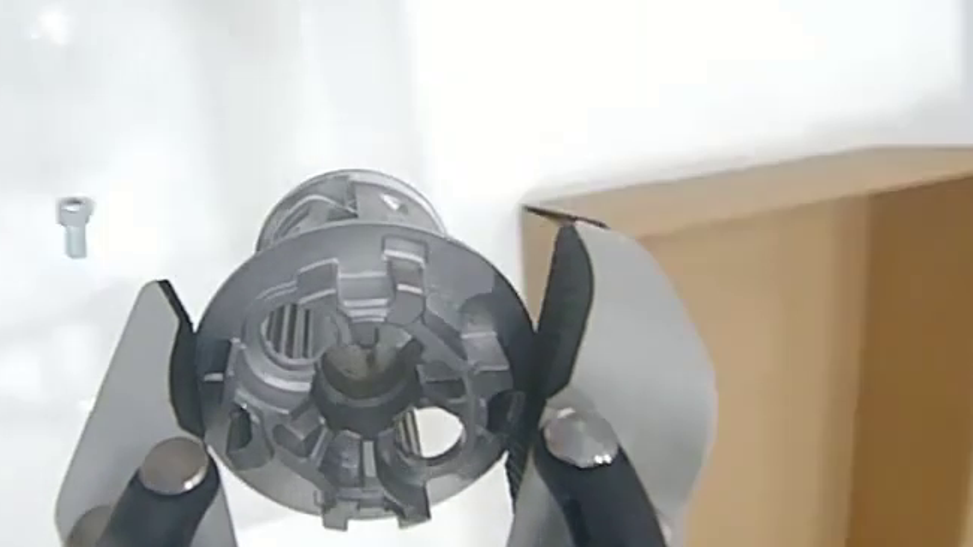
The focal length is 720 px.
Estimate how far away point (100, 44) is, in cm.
25.9
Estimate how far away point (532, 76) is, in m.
0.306
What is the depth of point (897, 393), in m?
0.370
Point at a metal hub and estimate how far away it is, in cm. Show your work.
Location: (363, 351)
Endpoints: (235, 272), (502, 452)
Size in the image = √((502 − 235)² + (452 − 272)²) = 322 px
Real size ≈ 4.9 cm
Distance from the camera = focal length × real size / size in the image = 720 × 4.9 / 322 = 11.0 cm
